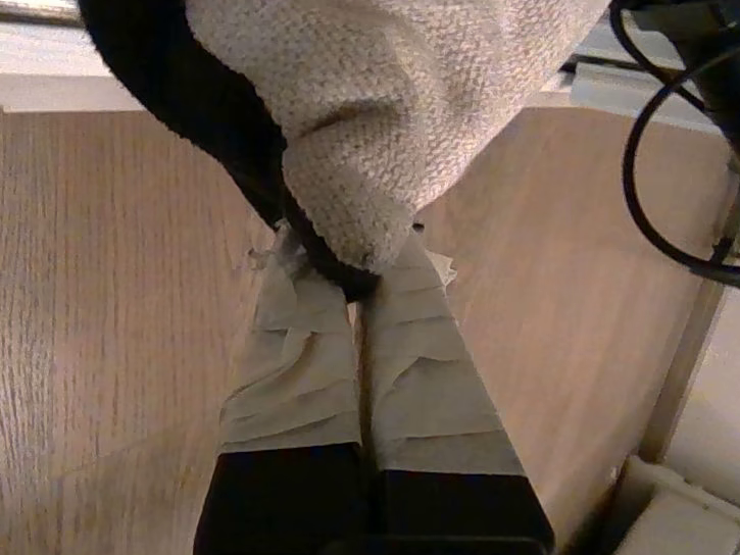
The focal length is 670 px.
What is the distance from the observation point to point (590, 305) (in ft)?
4.370

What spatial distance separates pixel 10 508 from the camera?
1.136ft

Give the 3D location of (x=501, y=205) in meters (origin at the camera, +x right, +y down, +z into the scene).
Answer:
(0.154, -0.087, 0.820)

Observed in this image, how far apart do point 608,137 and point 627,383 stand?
106.9 centimetres

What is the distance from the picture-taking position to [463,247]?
2.501 ft

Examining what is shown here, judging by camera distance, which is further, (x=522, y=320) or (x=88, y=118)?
(x=522, y=320)

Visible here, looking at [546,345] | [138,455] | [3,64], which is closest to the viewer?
[3,64]

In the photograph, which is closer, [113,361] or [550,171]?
[113,361]

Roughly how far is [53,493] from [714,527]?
93.43 inches

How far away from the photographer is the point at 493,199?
0.797 meters

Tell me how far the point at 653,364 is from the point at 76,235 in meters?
2.199

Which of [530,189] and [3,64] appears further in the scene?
[530,189]

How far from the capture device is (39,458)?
1.157 ft

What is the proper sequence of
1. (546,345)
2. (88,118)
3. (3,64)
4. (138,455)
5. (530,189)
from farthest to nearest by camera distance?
(546,345), (530,189), (138,455), (88,118), (3,64)

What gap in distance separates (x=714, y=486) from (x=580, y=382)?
1.379 meters

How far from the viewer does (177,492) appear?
464mm

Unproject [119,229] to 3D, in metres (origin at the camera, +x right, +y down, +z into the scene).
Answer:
(-0.139, -0.027, 0.354)

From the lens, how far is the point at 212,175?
40.1 cm

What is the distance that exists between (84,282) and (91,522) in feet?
0.536

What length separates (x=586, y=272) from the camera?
4.040 ft

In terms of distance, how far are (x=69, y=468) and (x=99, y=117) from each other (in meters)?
0.206

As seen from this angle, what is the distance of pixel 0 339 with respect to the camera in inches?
12.25

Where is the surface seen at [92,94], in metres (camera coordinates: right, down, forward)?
(-0.109, -0.072, 0.247)
